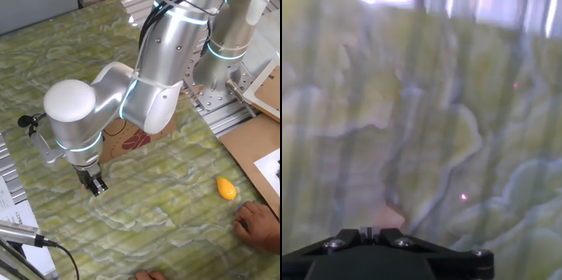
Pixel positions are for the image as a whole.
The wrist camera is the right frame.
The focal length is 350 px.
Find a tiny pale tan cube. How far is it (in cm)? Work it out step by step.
Position in the image: (392, 215)
Opposite edges: (378, 213), (404, 220)
Span in pixels = sqrt((404 - 378)**2 + (220 - 213)**2) = 27 px
Physical span ~ 2.3 cm
Distance = focal length * physical span / span in pixels = 350 * 2.3 / 27 = 29.8 cm
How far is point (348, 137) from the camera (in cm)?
28.8
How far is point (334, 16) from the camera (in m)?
0.28
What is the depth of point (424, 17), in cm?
27.7
